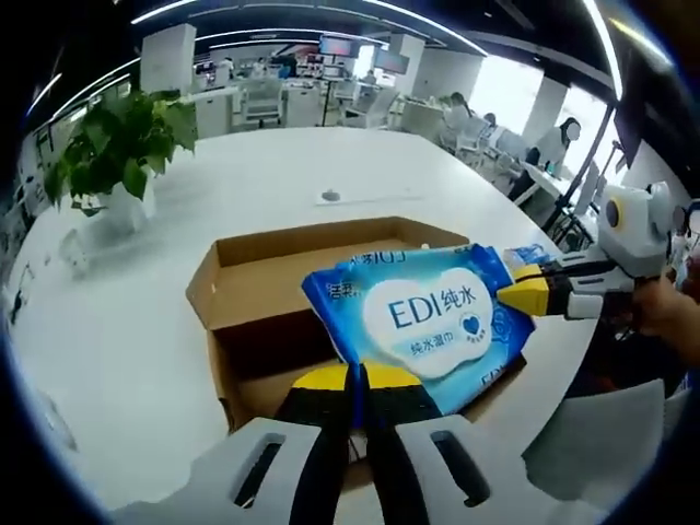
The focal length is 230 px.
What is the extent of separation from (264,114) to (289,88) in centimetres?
45.9

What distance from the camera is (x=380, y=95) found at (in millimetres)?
2015

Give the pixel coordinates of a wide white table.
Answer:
(142, 328)

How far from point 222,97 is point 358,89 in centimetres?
301.3

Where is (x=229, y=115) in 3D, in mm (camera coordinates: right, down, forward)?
(-1615, -1807, 2126)

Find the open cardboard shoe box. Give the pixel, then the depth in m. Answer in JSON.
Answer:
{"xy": [252, 279], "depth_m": 0.257}

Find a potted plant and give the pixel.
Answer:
(115, 149)

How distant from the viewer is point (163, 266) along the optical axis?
0.951 feet

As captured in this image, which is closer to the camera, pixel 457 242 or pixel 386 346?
pixel 386 346

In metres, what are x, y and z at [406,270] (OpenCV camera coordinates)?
(0.034, 0.007, 0.161)

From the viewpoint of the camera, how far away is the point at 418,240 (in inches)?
13.93

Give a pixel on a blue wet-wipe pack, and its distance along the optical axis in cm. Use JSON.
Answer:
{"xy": [427, 316], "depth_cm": 14.4}

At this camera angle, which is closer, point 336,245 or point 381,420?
point 381,420

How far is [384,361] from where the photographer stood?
0.117m

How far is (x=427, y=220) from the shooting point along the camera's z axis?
0.501 m

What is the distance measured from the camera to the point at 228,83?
3101mm

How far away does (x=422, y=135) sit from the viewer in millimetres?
3398

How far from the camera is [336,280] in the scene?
0.137 m

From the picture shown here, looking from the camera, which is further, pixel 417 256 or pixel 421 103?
pixel 421 103

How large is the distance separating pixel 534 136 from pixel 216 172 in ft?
16.867

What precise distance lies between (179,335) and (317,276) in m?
0.251
